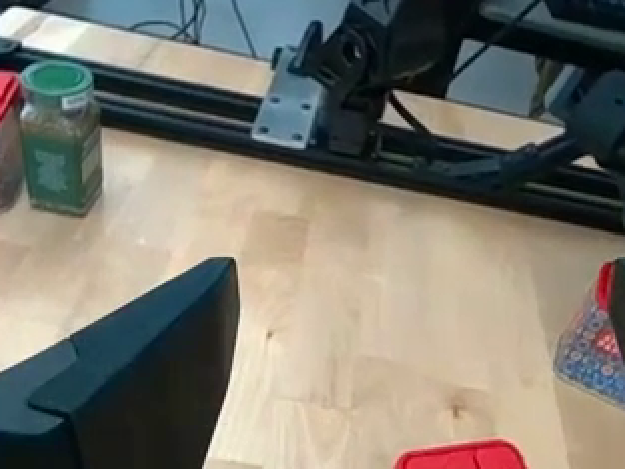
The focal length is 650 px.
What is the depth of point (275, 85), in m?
0.64
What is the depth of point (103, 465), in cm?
6.3
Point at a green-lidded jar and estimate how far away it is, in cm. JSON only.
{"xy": [63, 109], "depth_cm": 42.5}
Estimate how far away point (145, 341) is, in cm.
7.3
